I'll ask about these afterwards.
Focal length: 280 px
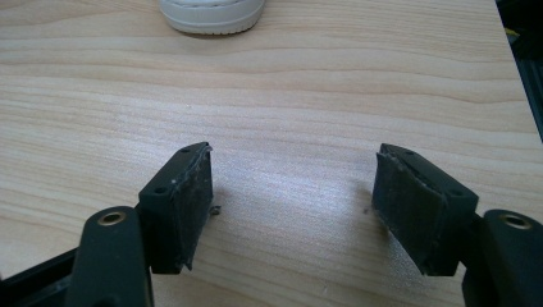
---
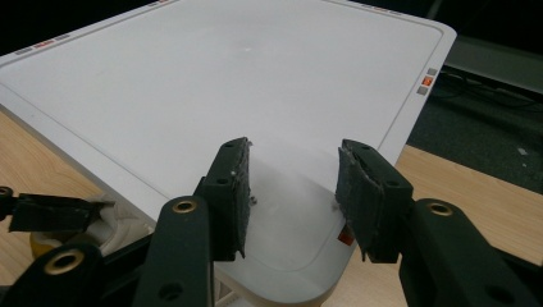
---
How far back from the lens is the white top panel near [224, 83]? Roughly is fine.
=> Its depth is about 17 cm.
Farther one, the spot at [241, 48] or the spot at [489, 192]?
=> The spot at [489, 192] lies farther out.
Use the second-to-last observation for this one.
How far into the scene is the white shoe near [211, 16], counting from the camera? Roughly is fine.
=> About 14 cm.
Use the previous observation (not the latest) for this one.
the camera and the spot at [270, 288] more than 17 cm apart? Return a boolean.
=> false
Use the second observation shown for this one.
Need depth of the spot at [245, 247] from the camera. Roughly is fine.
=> About 10 cm from the camera.
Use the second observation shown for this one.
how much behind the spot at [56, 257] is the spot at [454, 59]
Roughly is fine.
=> Looks like 126 cm.
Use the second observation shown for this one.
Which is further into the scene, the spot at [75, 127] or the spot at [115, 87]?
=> the spot at [115, 87]
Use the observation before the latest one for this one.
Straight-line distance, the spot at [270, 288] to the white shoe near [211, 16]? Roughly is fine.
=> About 12 cm, straight-line.
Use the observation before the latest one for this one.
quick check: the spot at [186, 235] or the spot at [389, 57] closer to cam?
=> The spot at [186, 235] sits closer.
